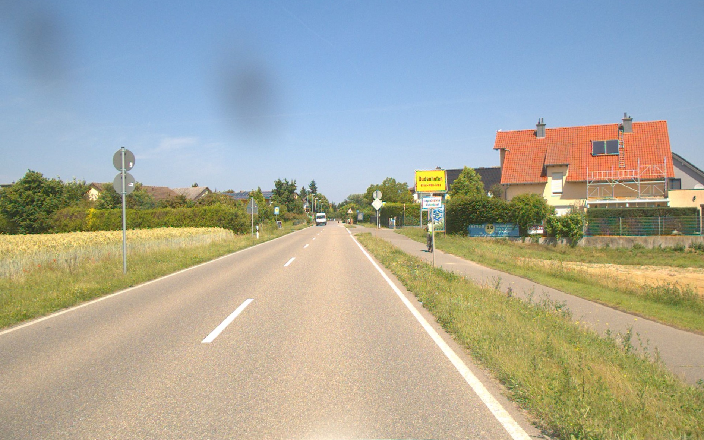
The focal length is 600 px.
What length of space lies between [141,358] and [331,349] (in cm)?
217

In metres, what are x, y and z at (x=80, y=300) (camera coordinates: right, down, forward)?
(-5.38, 1.51, 11.98)

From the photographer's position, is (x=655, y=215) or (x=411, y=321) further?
(x=655, y=215)

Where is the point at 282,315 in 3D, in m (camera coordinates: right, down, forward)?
(-1.11, 1.46, 9.62)

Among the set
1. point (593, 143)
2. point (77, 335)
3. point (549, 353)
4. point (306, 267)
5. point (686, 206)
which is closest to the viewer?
point (549, 353)

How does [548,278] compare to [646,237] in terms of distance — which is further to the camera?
[646,237]

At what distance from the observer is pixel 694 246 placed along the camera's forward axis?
41196 millimetres

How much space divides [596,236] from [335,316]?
38.8 m

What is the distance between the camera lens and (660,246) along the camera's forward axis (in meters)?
41.9

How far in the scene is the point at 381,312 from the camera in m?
10.1

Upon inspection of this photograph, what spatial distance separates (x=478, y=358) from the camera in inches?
264

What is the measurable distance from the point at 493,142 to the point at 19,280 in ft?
171

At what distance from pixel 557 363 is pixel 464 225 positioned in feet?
136

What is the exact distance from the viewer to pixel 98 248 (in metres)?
19.8

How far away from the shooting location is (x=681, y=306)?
12.8 m

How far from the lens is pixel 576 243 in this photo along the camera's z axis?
4312 cm

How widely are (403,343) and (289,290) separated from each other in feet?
19.4

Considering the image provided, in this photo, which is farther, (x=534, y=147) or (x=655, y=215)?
(x=534, y=147)

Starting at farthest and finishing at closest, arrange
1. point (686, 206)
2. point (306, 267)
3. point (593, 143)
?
point (593, 143) → point (686, 206) → point (306, 267)

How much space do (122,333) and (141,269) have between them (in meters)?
10.9

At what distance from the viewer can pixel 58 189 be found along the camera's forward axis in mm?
65777

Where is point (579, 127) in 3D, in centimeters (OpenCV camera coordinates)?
(2216, -855, 5829)

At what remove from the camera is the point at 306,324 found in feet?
29.0
